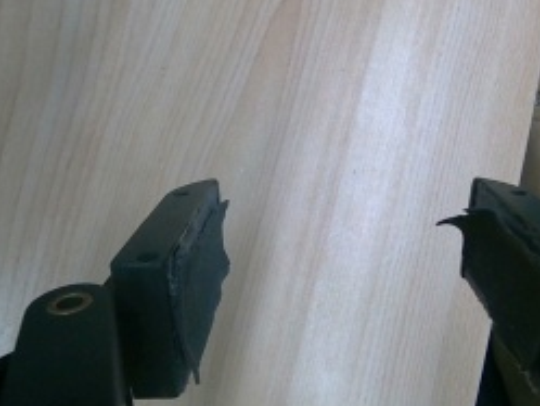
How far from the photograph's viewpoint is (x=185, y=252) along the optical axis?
8.4 cm

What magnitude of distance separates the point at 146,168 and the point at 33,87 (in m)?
0.049

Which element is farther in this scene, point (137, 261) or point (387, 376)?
point (387, 376)

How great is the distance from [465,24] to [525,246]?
16.3 centimetres

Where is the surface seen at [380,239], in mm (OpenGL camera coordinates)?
(47, -15, -194)

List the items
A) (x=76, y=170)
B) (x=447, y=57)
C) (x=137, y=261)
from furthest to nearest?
(x=447, y=57) → (x=76, y=170) → (x=137, y=261)

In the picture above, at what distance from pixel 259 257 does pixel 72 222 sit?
0.070m

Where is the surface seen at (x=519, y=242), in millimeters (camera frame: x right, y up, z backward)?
(45, -7, -81)

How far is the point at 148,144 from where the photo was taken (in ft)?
0.609

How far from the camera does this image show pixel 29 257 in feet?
0.580

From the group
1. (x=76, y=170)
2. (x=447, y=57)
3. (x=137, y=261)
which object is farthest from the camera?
(x=447, y=57)

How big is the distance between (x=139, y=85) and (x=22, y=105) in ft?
0.137

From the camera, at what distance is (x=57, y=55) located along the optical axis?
0.607 ft

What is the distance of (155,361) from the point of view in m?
0.081

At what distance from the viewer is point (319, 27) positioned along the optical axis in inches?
7.86

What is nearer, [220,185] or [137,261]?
[137,261]

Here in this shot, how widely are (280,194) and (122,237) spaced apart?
2.45 inches

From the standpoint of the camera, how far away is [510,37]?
0.212 m

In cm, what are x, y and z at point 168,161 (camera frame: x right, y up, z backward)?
(-3.9, 1.6, -18.6)

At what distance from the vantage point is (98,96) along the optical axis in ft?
0.608

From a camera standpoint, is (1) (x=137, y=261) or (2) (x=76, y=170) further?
(2) (x=76, y=170)

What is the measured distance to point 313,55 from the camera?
19.8 cm

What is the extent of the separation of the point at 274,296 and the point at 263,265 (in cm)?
1.3
